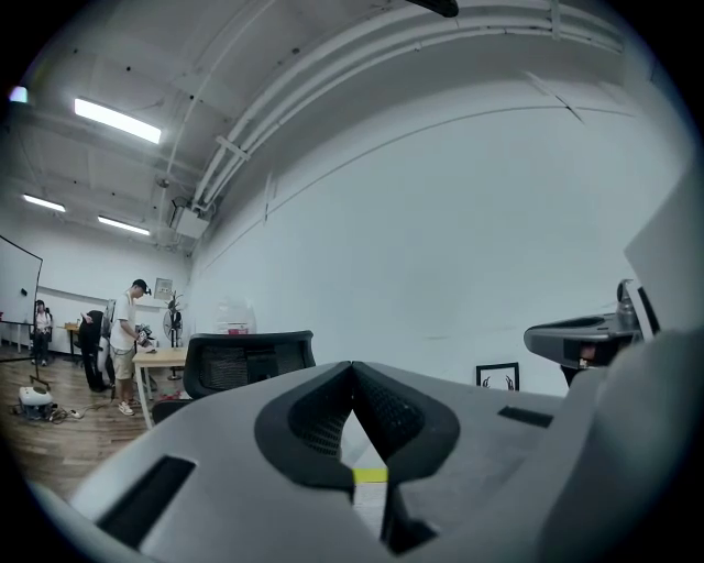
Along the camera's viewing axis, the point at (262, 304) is 127 centimeters out.
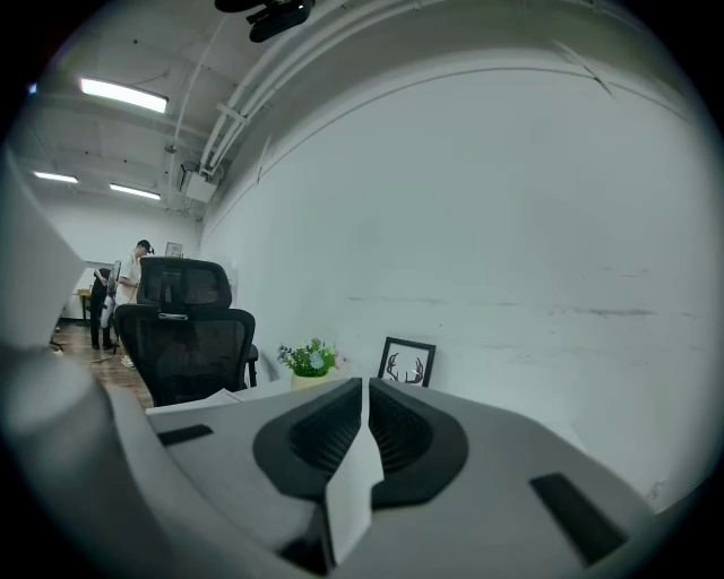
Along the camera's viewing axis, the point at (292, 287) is 83 centimeters out.
